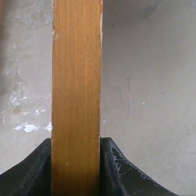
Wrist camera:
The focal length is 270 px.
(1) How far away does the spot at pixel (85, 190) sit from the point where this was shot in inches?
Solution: 4.3 inches.
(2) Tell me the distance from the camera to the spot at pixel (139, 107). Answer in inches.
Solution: 17.4 inches.
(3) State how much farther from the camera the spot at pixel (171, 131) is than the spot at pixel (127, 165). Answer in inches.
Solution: 13.6 inches.
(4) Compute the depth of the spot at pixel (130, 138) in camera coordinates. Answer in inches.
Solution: 17.5 inches.
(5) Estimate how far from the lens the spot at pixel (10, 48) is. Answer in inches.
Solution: 17.2 inches.
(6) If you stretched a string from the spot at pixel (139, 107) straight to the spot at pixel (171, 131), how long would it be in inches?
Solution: 2.6 inches.
